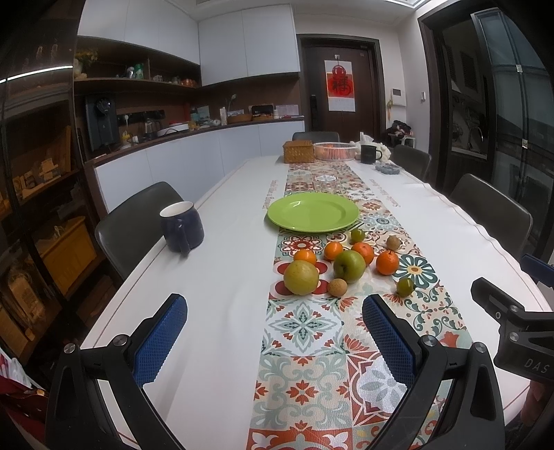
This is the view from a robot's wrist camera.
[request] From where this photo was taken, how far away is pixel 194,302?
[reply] 30.1 cm
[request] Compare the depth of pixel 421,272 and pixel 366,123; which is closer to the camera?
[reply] Pixel 421,272
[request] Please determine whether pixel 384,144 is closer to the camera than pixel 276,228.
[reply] No
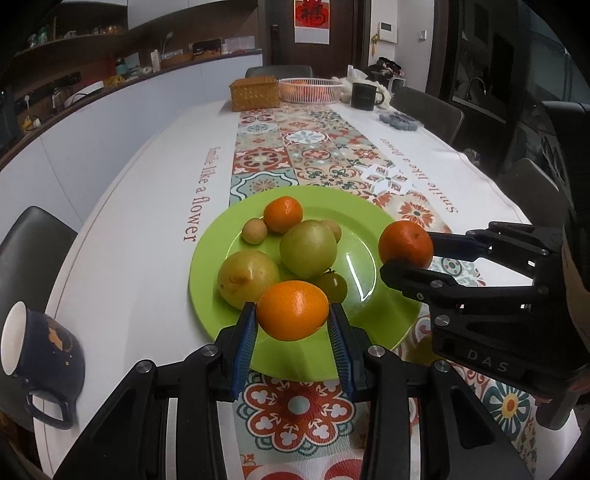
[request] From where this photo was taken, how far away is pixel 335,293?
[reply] 17.5 cm
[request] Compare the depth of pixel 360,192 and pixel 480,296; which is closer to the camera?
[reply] Pixel 480,296
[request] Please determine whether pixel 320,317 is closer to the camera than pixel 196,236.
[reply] Yes
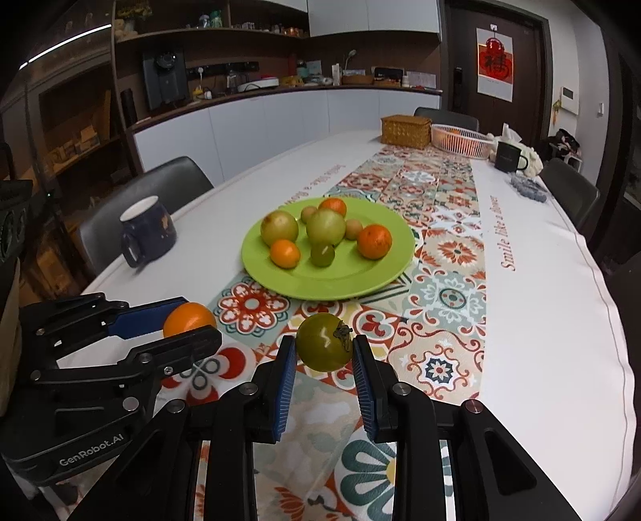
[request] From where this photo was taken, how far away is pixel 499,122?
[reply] 143.8 cm
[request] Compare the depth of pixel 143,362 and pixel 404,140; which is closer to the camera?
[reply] Pixel 143,362
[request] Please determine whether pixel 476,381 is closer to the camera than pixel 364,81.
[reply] Yes
